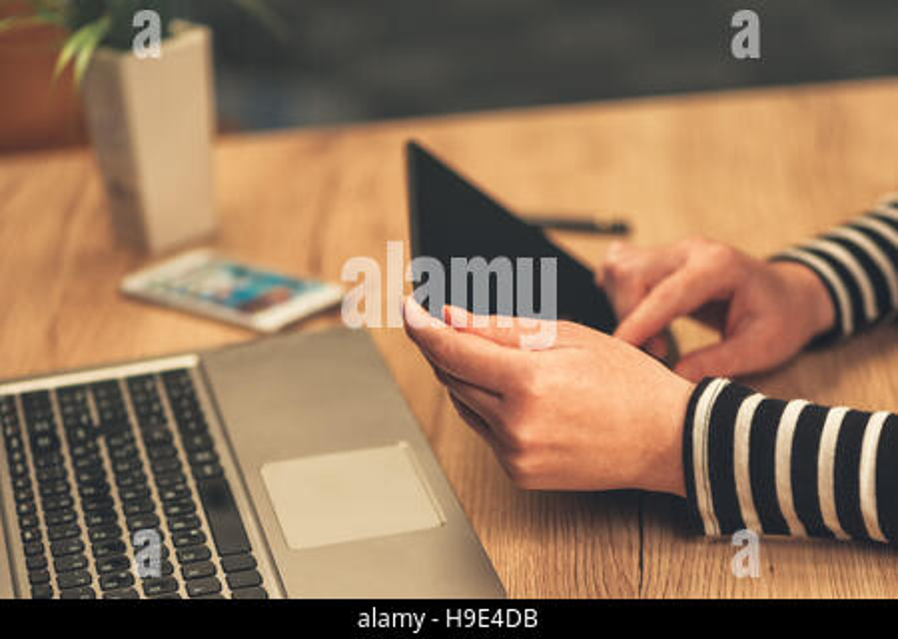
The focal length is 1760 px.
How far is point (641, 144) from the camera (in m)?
1.31
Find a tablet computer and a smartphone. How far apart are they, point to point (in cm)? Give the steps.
Tablet computer: at (489, 238), depth ~ 94.5 cm
Smartphone: at (232, 290), depth ~ 109.5 cm
Difference across the image ~ 15.9 cm
Depth difference = 109.5 - 94.5 = 15.0 cm
Distance = sqrt(difference across the image**2 + depth difference**2) = sqrt(15.9**2 + 15.0**2) = 21.9 cm
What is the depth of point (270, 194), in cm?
125.4
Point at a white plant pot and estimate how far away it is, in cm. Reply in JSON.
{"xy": [156, 138], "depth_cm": 113.1}
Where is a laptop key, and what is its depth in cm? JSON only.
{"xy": [224, 518], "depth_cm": 85.6}
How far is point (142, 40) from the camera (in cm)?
110.6
